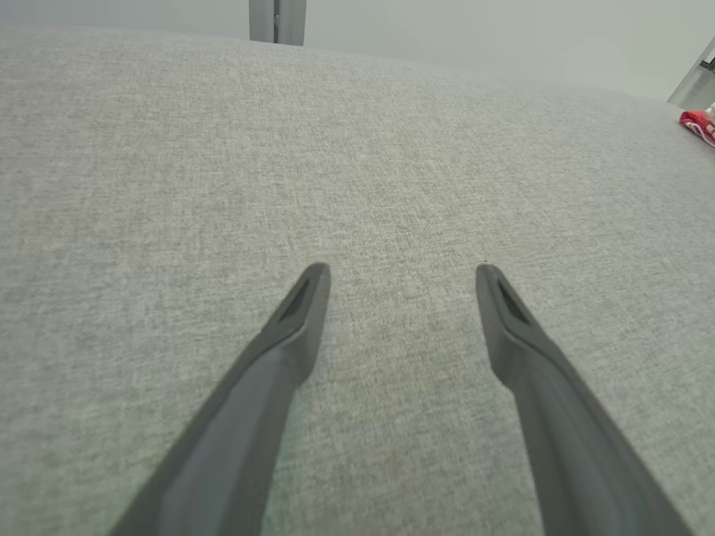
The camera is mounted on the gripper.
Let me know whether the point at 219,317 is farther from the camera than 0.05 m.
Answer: yes
